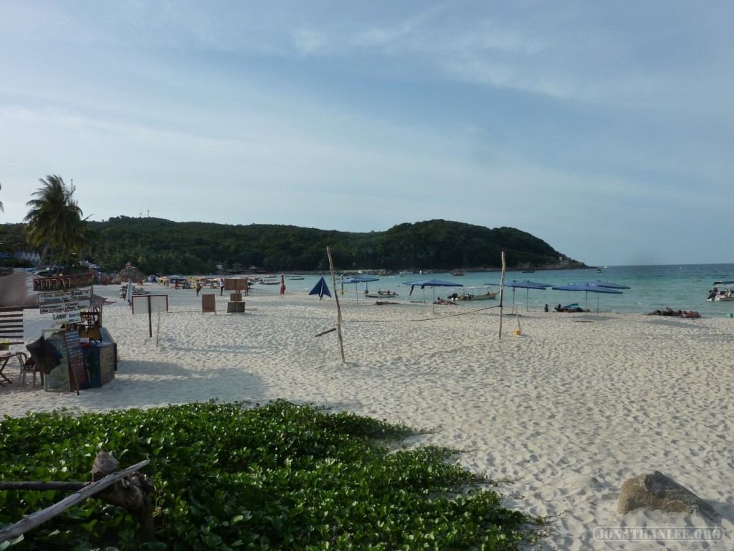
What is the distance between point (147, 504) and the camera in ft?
9.16

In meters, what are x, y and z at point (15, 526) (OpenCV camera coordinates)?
(-1.47, 1.05, 2.15)

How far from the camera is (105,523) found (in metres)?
2.80

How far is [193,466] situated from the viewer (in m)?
3.78

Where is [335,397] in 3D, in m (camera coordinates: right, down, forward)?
(-0.46, 1.80, 7.57)

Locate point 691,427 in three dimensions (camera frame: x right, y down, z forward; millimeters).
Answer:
(3893, 1819, 6168)

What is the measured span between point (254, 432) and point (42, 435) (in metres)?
1.81

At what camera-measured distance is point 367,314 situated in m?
22.7

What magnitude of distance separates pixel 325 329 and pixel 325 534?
12.4 metres

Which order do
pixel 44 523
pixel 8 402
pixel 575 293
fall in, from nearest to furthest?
pixel 44 523, pixel 8 402, pixel 575 293

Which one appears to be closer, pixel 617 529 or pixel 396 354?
pixel 617 529

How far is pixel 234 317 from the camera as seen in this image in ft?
61.8

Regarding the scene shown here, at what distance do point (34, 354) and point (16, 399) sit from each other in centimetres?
69

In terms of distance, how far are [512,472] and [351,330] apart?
10649mm

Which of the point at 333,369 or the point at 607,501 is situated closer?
the point at 607,501

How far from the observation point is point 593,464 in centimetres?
495

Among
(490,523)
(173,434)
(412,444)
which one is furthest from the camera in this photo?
(412,444)

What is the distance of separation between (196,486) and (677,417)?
5.97 meters

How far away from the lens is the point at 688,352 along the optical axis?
11922mm

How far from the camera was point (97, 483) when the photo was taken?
8.26 ft

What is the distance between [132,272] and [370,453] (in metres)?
47.1

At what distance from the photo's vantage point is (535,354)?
11367 mm
